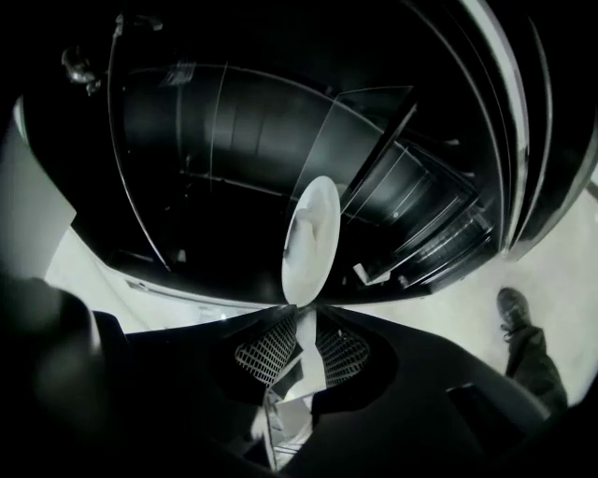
Could you estimate how far the dark open fridge at pixel 234,140 is from the camera?
0.263 meters.
Need depth of point 435,221 from the camera.
0.346 meters.
How far from the camera would you say point 293,105 is?
0.225 meters.
How far is point 268,322 from where the picture was taken?
0.074 meters.
Which is at a greater distance from the camera, point 383,213 or point 281,159?
Point 383,213.
Measure how far point 352,303 and point 367,139 are from each other.
0.389 meters.
Give me the depth of point 352,303.
0.289 meters.
How far would I have to move to get from point 383,213 to the dark open fridge at pixel 234,140 in a straight line?
0.510 meters.
